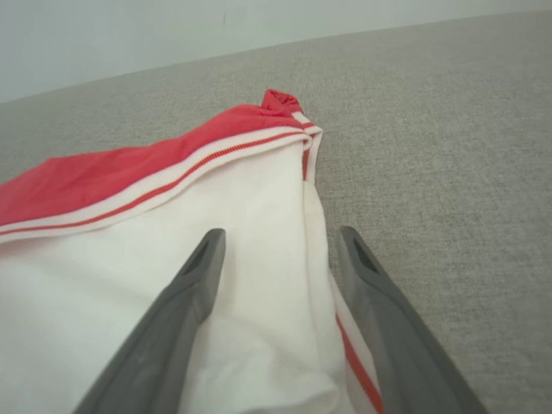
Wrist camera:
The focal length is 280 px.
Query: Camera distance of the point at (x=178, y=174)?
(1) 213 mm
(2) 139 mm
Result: 2
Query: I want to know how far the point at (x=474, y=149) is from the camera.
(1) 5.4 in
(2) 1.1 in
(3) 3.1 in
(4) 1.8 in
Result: 1
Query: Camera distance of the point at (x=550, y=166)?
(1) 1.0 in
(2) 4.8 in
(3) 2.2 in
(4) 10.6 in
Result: 2
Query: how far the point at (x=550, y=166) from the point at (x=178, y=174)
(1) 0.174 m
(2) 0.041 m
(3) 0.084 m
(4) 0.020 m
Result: 1
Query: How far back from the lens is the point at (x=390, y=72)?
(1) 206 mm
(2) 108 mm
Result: 1
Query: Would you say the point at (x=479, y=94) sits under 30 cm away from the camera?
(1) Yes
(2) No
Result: 1
